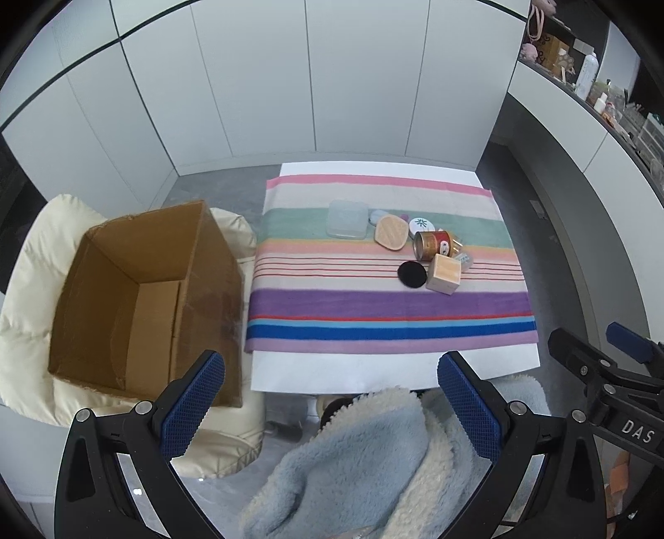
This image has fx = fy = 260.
More than 90cm between the camera and the striped cloth at (386, 307)? Reply YES or NO.
Answer:
NO
The wooden cube at (445, 274) is how far from the camera? Use cm.
Answer:
40.8cm
Which is more close to camera, point (202, 380) or the red-gold tin at (433, 245)?
Answer:
Point (202, 380)
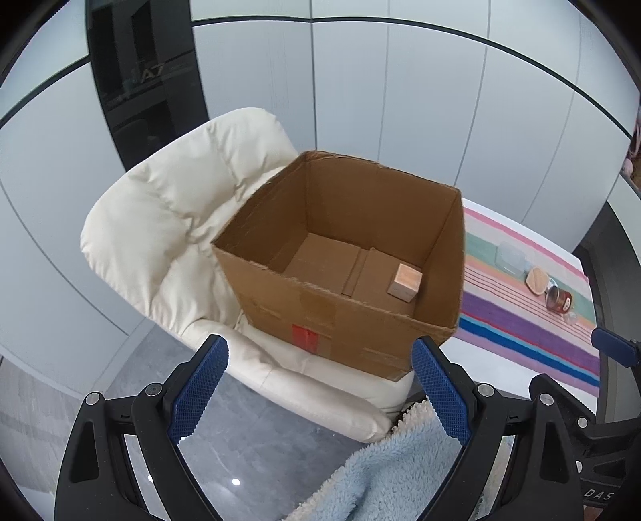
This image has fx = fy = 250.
More than 43cm between the camera and point (450, 159)? Reply YES or NO.
Answer:
YES
The small wooden cube at (405, 283) is how far from the camera? Use cm.
Answer:
44.7cm
Which is more close to camera, point (222, 213) or point (119, 265)?
Answer:
Point (119, 265)
